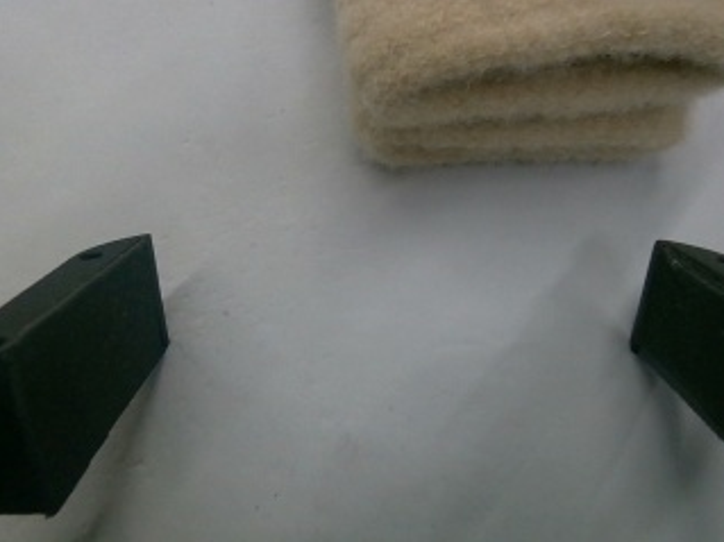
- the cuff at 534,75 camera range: 0.09 m
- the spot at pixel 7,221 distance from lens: 0.11 m
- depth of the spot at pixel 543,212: 0.11 m
